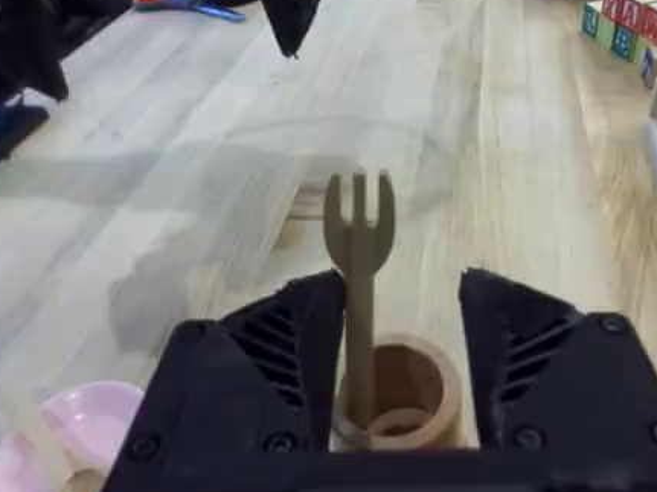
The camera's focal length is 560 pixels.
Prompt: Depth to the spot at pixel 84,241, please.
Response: 17.2 inches

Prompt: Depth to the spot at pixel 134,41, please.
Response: 28.7 inches

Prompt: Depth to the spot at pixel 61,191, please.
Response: 19.4 inches

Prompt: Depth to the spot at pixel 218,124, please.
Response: 21.4 inches

